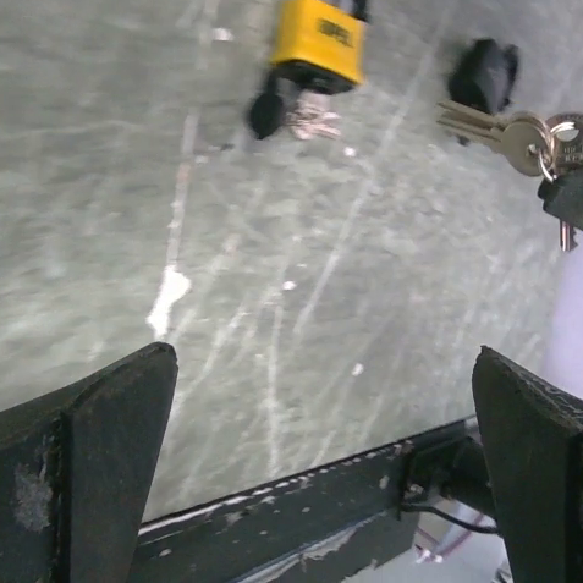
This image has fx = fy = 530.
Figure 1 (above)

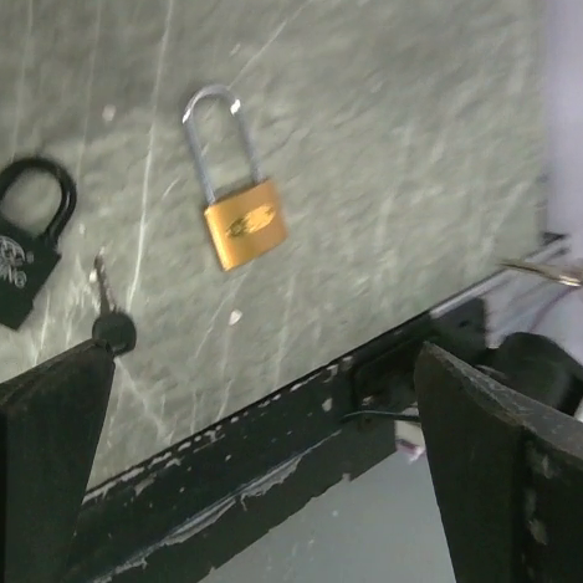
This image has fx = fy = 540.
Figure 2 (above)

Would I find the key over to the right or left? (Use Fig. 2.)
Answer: Left
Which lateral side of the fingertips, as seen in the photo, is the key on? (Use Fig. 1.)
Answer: Right
